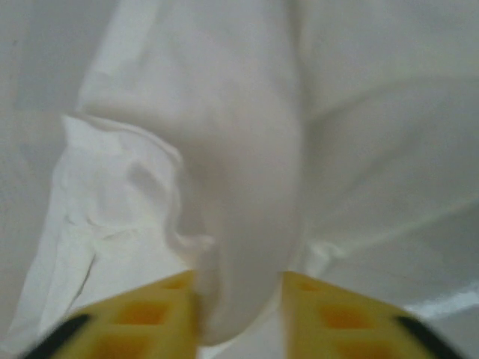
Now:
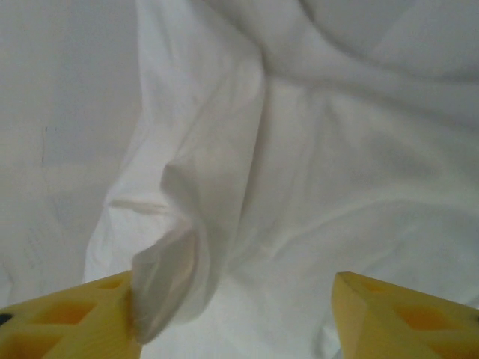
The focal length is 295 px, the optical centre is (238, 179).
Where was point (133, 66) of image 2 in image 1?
out of view
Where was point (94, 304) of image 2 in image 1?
on the gripper
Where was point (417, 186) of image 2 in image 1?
[443, 62]
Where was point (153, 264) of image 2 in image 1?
moved
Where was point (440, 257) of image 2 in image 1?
[459, 149]
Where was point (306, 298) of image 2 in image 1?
[295, 213]
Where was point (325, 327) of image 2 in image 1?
[313, 246]
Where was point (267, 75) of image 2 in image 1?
out of view
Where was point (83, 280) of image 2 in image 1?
[50, 216]
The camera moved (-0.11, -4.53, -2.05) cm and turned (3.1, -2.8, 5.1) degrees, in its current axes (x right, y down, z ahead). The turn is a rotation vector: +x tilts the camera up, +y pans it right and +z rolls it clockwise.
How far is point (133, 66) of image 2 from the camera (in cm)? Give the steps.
Same point in image 1: out of view, so can't triangulate
Depth: about 21.4 cm
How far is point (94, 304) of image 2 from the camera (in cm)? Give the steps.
Same point in image 1: it moves with the camera, so can't triangulate
Depth: about 7.0 cm
